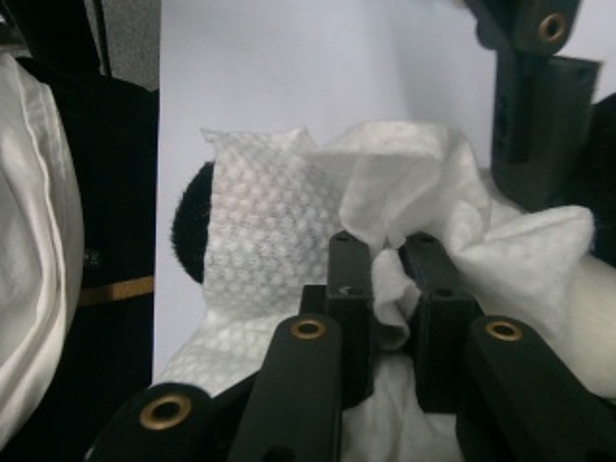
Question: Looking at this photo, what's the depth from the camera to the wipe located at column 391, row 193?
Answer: 3.7 inches.

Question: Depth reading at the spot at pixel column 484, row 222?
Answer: 3.6 inches.

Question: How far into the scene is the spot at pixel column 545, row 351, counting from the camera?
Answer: 2.4 inches.

